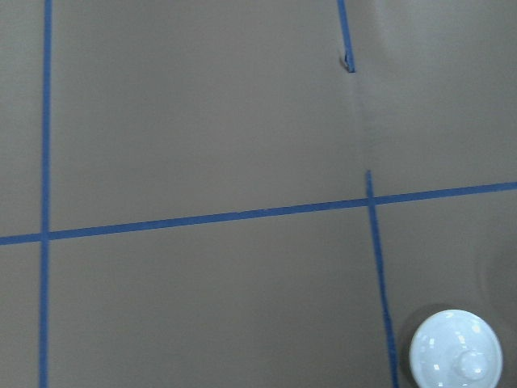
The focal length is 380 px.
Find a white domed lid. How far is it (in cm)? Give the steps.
Pixel: (455, 352)
Edge pixels: (410, 348), (500, 348)
Size in pixels = 500 - 410 = 90 px
Physical size: about 10.6 cm
Distance = focal length * physical size / size in pixels = 380 * 10.6 / 90 = 44.8 cm
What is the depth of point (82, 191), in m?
0.459
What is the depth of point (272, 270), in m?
0.451
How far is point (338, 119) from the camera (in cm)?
48.8
